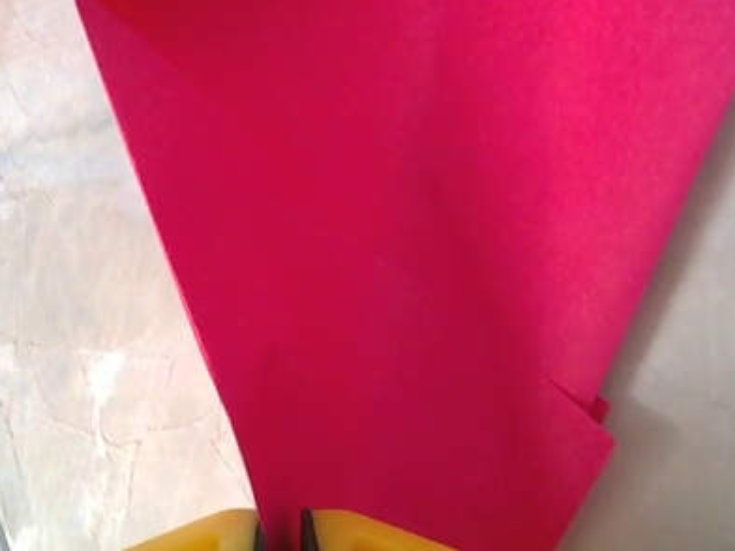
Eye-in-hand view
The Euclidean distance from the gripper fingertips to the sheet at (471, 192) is 0.052 m.
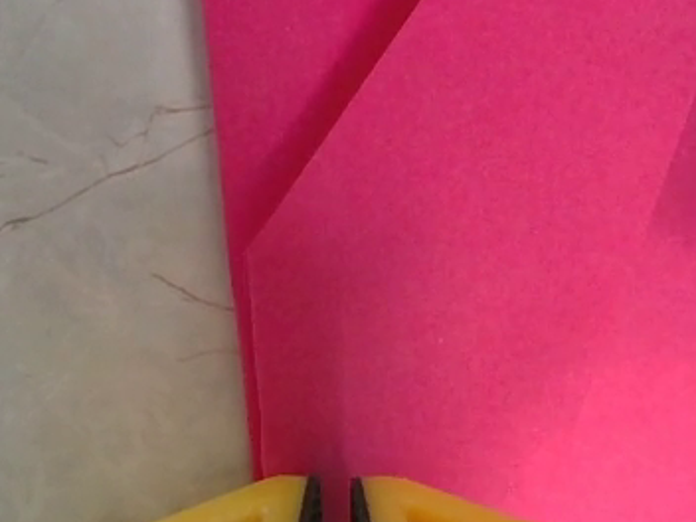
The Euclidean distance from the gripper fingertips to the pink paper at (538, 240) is 0.041 m.
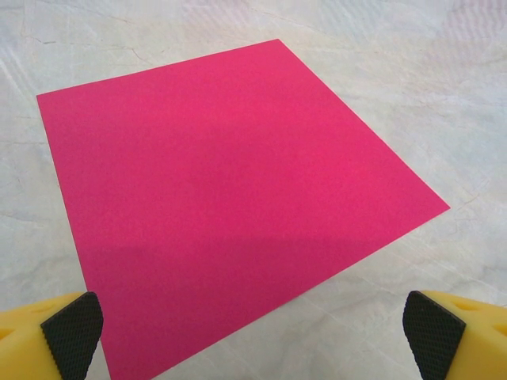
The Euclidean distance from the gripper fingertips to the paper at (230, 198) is 0.085 m.
